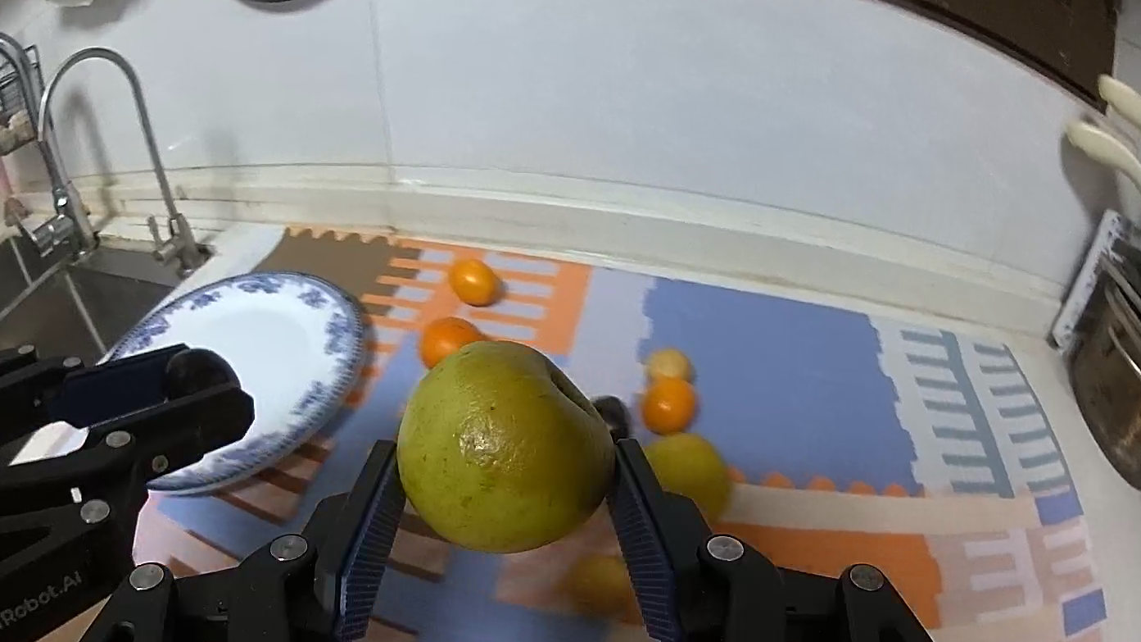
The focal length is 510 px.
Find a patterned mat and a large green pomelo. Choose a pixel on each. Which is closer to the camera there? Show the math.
Patterned mat: pixel (785, 375), depth ≈ 29.9 cm
Large green pomelo: pixel (504, 448), depth ≈ 9.5 cm
Comparison: 9.5 < 29.9
Closer to the camera: large green pomelo
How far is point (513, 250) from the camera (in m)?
0.425
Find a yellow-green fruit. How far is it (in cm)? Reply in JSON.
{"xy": [687, 473], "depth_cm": 19.9}
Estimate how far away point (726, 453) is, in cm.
25.6
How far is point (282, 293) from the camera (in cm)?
37.6
